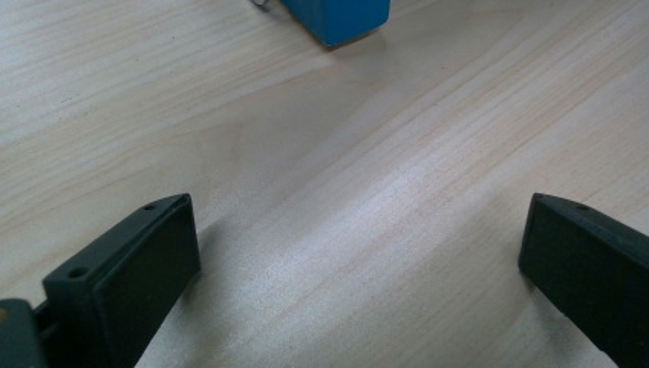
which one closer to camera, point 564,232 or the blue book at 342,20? Point 564,232.
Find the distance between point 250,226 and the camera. 4.1 inches.
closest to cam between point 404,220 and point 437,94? Point 404,220.
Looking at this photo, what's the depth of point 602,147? 4.6 inches.
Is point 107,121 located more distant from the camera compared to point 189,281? Yep.
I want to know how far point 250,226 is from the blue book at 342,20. 3.2 inches.
